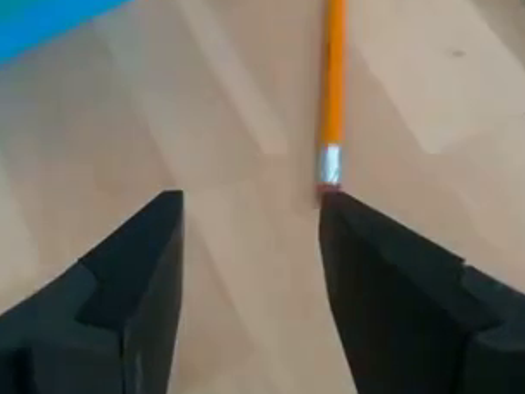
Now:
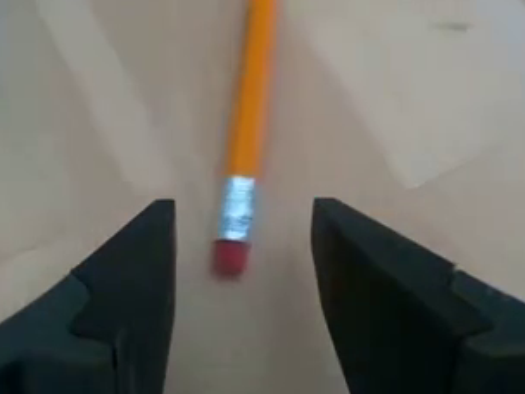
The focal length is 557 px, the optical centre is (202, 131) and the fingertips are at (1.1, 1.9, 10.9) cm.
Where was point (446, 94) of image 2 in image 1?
[452, 98]
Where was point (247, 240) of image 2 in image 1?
[338, 185]
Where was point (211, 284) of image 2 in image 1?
[317, 211]
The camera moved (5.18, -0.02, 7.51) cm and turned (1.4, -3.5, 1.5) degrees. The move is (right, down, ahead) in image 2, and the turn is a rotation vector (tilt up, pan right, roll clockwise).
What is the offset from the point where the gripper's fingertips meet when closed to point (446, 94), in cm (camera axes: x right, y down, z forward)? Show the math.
Same point in image 1: (452, 98)
Lens distortion: small
Without the rotation = (452, 98) rotated by (-1.4, 3.5, -1.5) degrees = (493, 104)
Parallax in x = 493 - 446 = 47 px
Pixels from centre = 493 - 202 = 291 px
Depth = (focal length * move right - pixels from centre * move ahead) / parallax = (557 * 5.18 - 291 * 7.51) / 47 = (2885.26 - 2185.41) / 47 = 699.85 / 47 = 14.9 cm
Right of the camera = (x - centre x) * depth / focal length = (446 - 202) * 14.9 / 557 = 6.5 cm
Down from the camera = (y - centre y) * depth / focal length = (94 - 131) * 14.9 / 557 = -1.0 cm
From the fingertips = (right, down, depth) - fingertips = (6.5, -1.0, 14.9) - (1.1, 1.9, 10.9) = (5.4, -2.9, 4.0) cm
Between the fingers? no
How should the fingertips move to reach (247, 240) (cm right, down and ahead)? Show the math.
Same point in image 1: (338, 185)
Lens distortion: small
Without the rotation = (338, 185) rotated by (-1.4, 3.5, -1.5) degrees = (377, 196)
Parallax in x = 377 - 247 = 130 px
Pixels from centre = 377 - 202 = 175 px
Depth = (focal length * move right - pixels from centre * move ahead) / parallax = (557 * 5.18 - 175 * 7.51) / 130 = (2885.26 - 1314.25) / 130 = 1571.01 / 130 = 12.1 cm
Right of the camera = (x - centre x) * depth / focal length = (247 - 202) * 12.1 / 557 = 1.0 cm
Down from the camera = (y - centre y) * depth / focal length = (240 - 131) * 12.1 / 557 = 2.4 cm
From the fingertips = (right, down, depth) - fingertips = (1.0, 2.4, 12.1) - (1.1, 1.9, 10.9) = (-0.1, 0.5, 1.2) cm
Between the fingers? maybe
